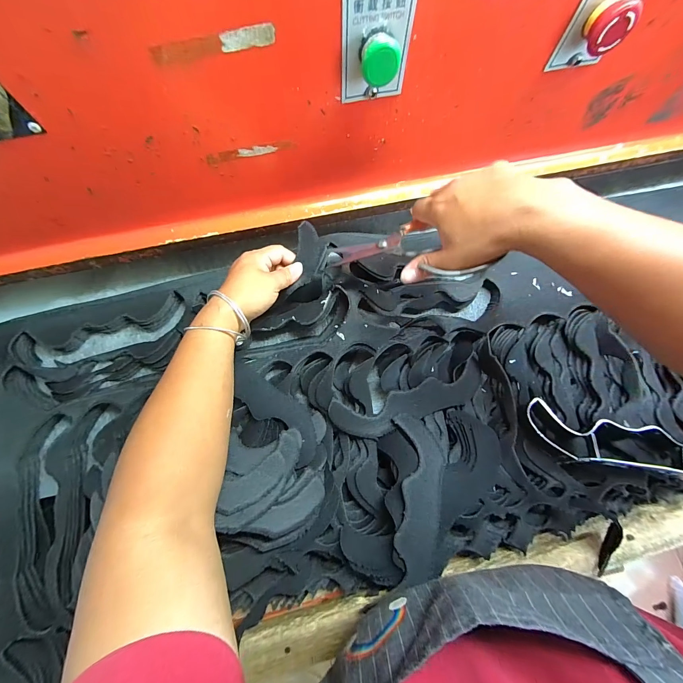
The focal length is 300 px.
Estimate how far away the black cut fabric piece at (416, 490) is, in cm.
35.3
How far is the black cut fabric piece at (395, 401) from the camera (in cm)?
40.6
